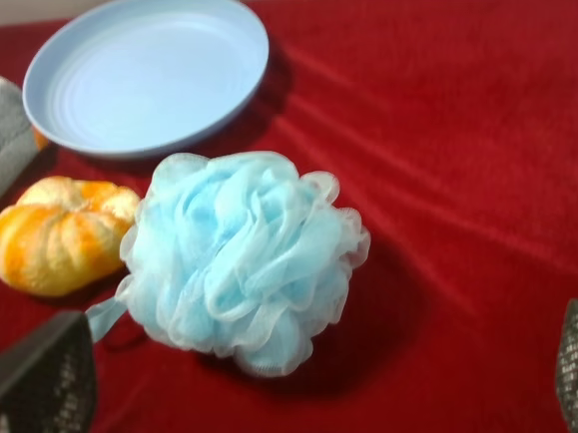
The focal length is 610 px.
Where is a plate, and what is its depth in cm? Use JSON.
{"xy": [149, 68], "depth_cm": 58.9}
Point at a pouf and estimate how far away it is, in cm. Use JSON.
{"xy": [242, 258], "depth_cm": 33.0}
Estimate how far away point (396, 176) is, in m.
0.479
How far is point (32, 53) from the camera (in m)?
0.631
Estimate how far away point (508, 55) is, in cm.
55.3
